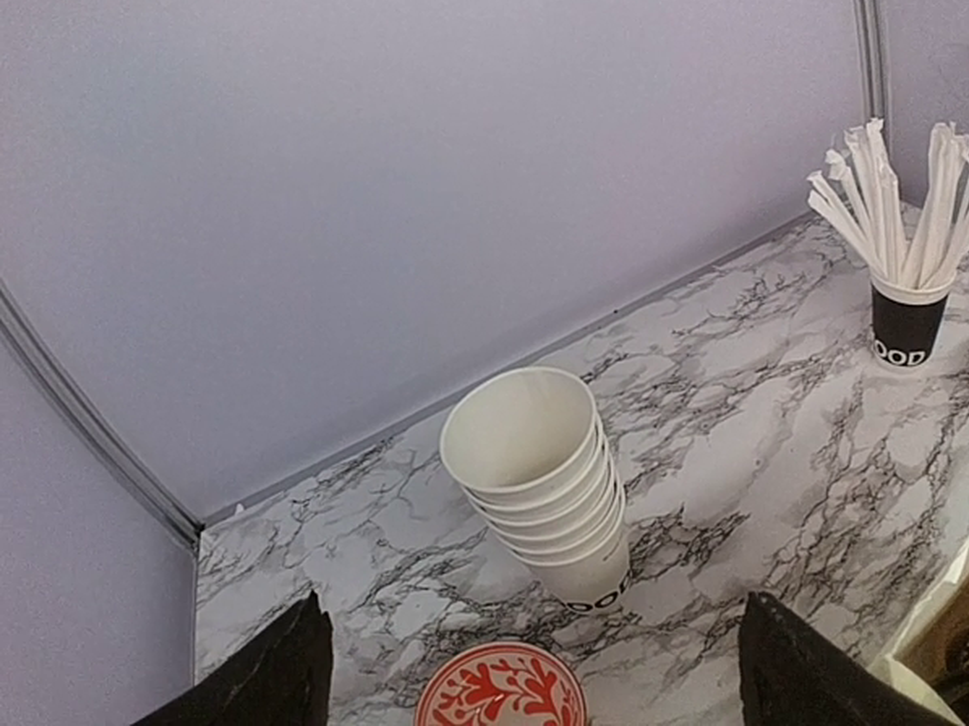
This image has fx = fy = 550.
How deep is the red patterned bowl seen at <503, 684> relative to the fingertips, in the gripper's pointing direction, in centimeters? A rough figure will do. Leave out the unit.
15
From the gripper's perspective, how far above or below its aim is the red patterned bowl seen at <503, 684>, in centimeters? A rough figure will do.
down by 27
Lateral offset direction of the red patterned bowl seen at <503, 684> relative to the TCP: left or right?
left
